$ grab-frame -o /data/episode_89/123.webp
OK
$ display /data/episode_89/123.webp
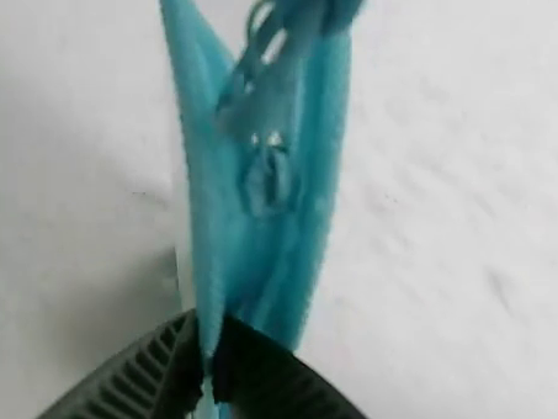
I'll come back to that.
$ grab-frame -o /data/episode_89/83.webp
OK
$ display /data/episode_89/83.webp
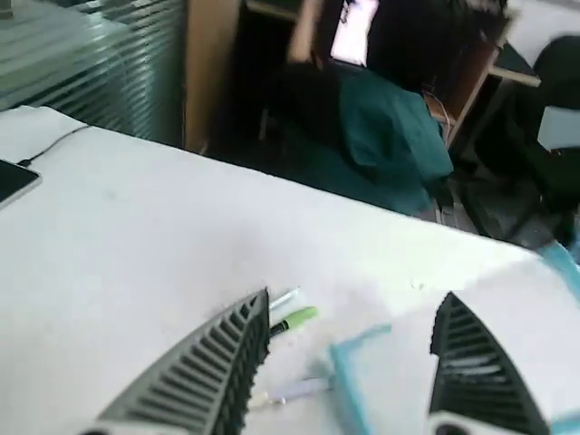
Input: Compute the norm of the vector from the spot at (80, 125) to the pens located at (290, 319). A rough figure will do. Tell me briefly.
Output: It comes to 45 centimeters.
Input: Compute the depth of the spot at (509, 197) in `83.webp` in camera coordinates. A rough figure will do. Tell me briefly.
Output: 217 centimeters or so.
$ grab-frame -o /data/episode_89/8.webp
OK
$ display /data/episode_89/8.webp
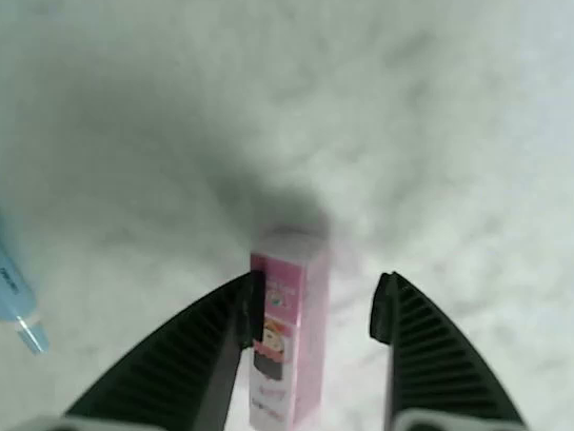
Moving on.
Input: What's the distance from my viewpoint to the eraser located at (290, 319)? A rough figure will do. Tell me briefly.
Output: The camera is 13 centimeters from the eraser located at (290, 319).
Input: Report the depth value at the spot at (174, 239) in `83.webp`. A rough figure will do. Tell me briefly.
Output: About 49 centimeters.
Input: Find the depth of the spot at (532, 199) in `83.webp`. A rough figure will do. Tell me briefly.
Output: It's 211 centimeters away.
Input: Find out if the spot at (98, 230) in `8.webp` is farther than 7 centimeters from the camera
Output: yes
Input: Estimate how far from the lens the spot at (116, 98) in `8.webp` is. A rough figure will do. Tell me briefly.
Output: Its depth is about 13 centimeters.
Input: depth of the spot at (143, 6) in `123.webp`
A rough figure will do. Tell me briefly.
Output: The camera is 35 centimeters from the spot at (143, 6) in `123.webp`.
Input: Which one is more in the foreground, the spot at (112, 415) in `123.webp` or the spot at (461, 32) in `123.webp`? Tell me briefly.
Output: The spot at (112, 415) in `123.webp` is closer to the camera.
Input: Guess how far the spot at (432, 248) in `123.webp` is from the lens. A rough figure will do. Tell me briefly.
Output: Estimated at 33 centimeters.
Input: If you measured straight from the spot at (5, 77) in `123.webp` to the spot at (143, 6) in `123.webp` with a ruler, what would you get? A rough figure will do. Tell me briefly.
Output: 10 centimeters
